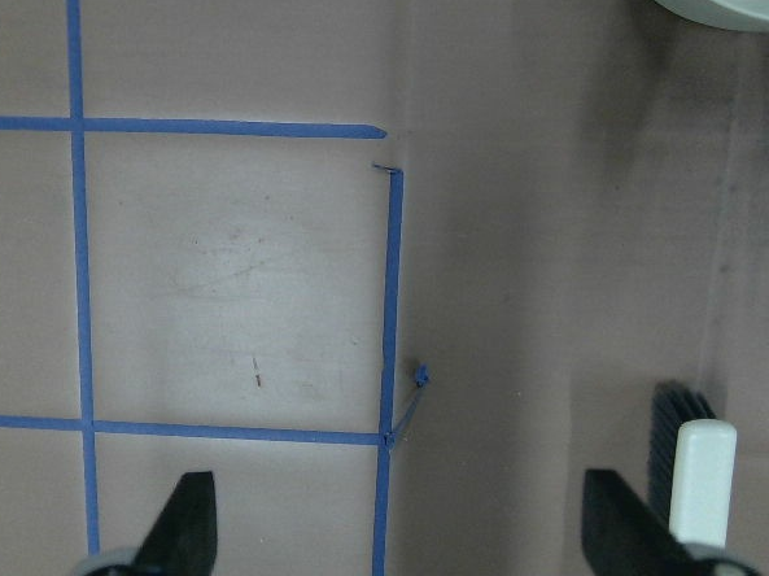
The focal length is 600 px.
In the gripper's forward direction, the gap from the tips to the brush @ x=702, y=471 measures 24.3 cm.
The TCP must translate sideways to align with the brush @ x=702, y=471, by 22.3 cm right.
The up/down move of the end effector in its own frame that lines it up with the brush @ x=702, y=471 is 11.1 cm down.
